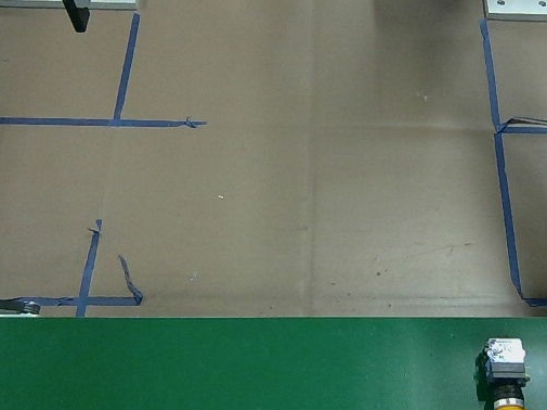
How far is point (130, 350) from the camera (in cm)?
74.7
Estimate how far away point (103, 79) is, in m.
0.994
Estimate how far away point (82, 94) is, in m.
0.985
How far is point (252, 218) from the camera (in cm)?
90.3
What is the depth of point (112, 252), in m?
0.874
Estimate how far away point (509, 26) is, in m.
1.078
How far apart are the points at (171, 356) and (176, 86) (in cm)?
39.4
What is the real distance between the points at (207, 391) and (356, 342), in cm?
15.4
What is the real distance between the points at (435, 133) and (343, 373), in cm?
36.2
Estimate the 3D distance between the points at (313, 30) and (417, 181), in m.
0.275
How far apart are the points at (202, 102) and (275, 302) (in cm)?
29.8
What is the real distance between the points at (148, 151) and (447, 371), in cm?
46.3
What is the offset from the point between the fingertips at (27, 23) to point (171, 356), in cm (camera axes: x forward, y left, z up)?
14.0, -7.9, -29.8
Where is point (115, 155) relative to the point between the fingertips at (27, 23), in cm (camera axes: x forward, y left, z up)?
33.0, 4.1, -9.2
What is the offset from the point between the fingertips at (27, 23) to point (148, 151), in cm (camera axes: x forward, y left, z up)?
33.8, 0.1, -8.6
